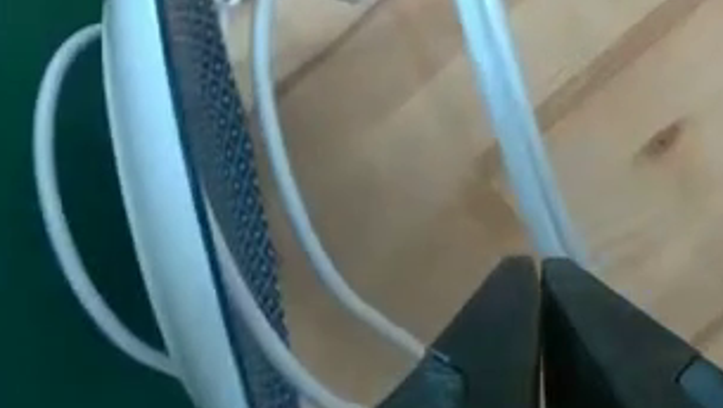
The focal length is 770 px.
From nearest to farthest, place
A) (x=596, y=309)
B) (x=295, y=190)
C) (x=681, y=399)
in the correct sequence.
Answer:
(x=681, y=399), (x=596, y=309), (x=295, y=190)

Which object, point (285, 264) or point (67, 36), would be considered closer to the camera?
point (67, 36)

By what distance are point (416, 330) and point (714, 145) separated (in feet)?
0.488

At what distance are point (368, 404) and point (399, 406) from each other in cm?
28.4

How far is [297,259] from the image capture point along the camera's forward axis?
364mm

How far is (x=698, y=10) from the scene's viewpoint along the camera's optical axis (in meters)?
0.310

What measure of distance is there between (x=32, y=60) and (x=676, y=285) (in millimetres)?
251

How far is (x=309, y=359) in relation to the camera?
35.4 cm

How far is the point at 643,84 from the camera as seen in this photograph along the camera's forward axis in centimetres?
31.5

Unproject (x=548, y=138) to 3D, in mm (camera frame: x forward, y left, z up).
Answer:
(327, -82, 28)

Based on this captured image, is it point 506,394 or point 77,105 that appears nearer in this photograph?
point 506,394

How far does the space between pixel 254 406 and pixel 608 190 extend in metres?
0.197

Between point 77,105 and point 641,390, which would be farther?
point 77,105

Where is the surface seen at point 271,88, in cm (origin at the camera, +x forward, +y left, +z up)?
(37.8, 4.2, 5.6)

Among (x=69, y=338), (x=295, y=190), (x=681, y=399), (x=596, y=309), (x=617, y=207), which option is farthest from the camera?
(x=295, y=190)

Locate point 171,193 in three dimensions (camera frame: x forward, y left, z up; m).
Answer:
(0.165, 0.038, 0.002)

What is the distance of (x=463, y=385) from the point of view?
68 mm

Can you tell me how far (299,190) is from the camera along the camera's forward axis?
0.369m

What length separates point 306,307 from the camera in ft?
1.175

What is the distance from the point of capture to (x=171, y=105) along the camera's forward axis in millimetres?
161

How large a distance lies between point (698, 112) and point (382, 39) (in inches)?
5.87

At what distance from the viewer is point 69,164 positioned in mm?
273

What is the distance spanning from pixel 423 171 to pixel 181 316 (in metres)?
0.191
